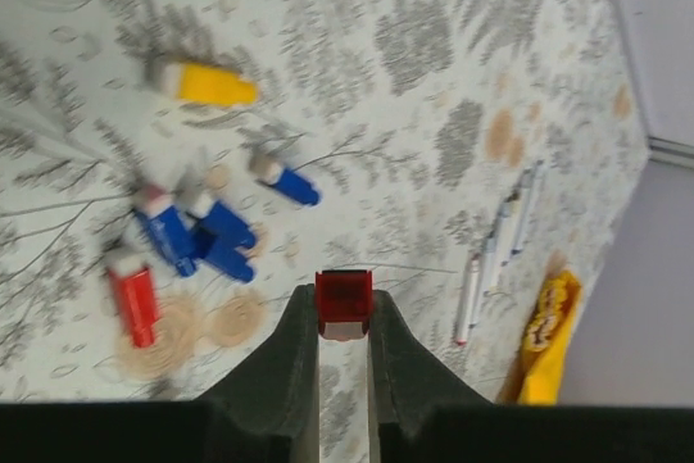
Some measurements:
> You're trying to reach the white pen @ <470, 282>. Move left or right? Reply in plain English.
The side of the gripper that the white pen @ <470, 282> is on is the right.
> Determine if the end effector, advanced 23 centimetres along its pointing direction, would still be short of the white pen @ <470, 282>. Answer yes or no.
no
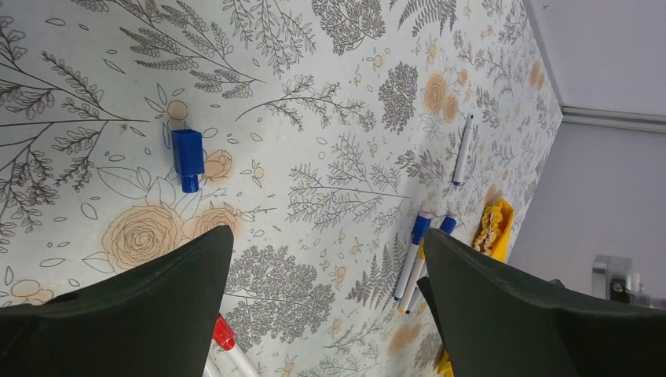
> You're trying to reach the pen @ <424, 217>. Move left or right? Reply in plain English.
The side of the gripper that the pen @ <424, 217> is on is the right.
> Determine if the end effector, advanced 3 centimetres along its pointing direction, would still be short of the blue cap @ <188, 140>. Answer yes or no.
yes
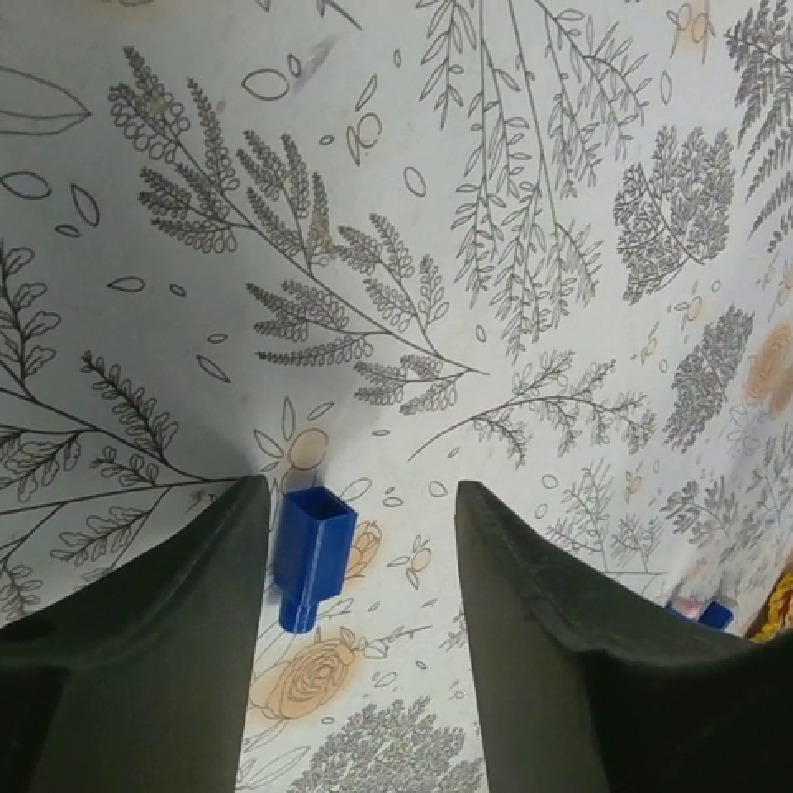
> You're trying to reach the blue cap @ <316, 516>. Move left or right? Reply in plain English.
The side of the gripper that the blue cap @ <316, 516> is on is the left.
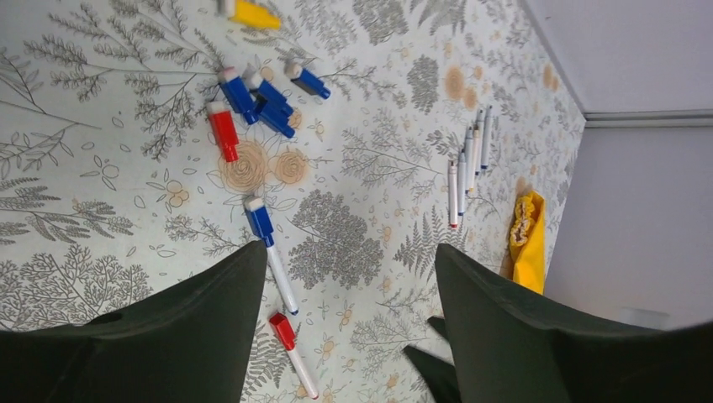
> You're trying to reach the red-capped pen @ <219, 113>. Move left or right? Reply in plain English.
The side of the gripper that the red-capped pen @ <219, 113> is on is the left.
